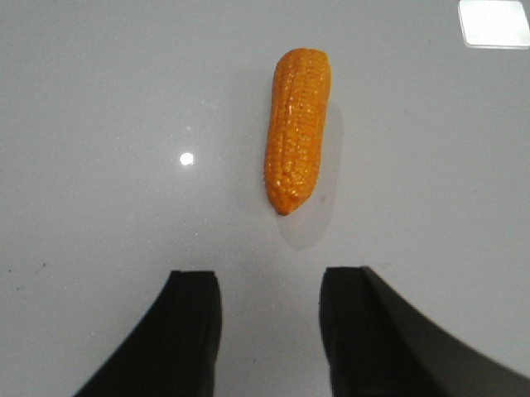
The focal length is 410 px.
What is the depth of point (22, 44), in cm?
38.0
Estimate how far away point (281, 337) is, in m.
0.256
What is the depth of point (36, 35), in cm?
38.5
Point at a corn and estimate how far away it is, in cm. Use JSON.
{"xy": [302, 74], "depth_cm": 29.6}
